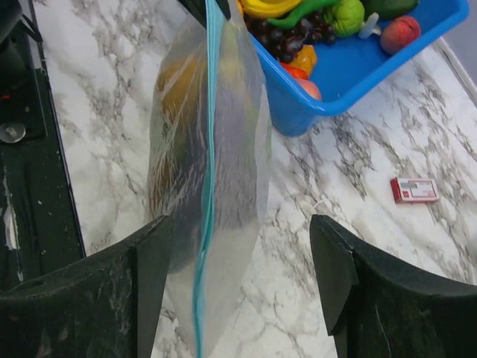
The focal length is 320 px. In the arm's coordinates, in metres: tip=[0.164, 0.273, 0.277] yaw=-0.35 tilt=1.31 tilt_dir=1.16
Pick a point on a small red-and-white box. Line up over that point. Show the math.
Small red-and-white box: at (414, 190)
Where the gripper would land: (200, 286)
Gap right in the picture ~ 0.311 m
Gap up in the picture ~ 0.141 m
Picture right, in the arm's axes = (cos(yaw), sin(yaw)) = (cos(-0.35), sin(-0.35)) = (0.939, -0.343)
Picture up, in the arm's axes = (-sin(yaw), cos(yaw)) = (0.343, 0.939)
Move = gap right * picture right + gap up * picture up = 0.311 * (0.939, -0.343) + 0.141 * (0.343, 0.939) = (0.340, 0.026) m
New position = tip + move = (0.164, 0.273) + (0.340, 0.026) = (0.504, 0.299) m
Length of the move = sqrt(0.340**2 + 0.026**2) = 0.341 m
Lined up before moving (within 0.02 m)? 0.341 >= 0.02, so no
